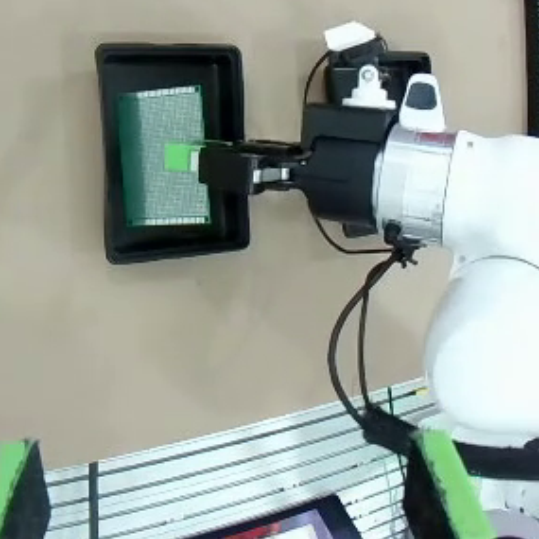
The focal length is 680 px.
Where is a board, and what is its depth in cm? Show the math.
Location: (163, 131)
Edges: (158, 90), (167, 224)
Size in pixels = √((167 − 158)² + (224 − 90)²) = 134 px
Physical size ≈ 12.4 cm
Depth = focal length × physical size ÷ size in pixels = 680 × 12.4 ÷ 134 = 62.9 cm
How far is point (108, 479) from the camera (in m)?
0.781
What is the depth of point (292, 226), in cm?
69.1
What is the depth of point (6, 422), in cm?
58.3
